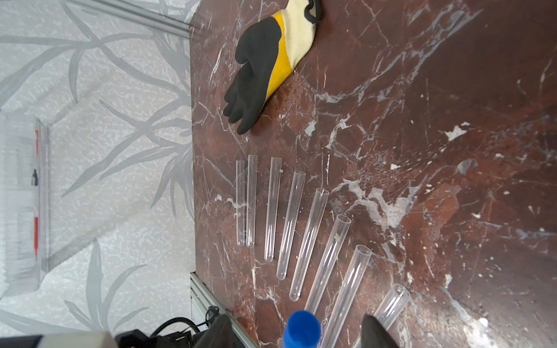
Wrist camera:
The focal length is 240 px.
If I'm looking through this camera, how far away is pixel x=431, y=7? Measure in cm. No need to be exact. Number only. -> 18
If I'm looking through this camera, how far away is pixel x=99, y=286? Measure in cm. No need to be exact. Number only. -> 67
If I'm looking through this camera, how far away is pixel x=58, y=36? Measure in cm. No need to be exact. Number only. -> 64
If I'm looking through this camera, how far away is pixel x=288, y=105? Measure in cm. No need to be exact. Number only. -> 33
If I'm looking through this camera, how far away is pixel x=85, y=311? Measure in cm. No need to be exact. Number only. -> 66
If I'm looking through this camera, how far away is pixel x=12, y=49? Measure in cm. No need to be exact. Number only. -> 60
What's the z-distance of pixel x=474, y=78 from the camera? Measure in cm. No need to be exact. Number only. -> 15
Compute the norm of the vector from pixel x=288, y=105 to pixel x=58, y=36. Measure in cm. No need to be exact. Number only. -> 67
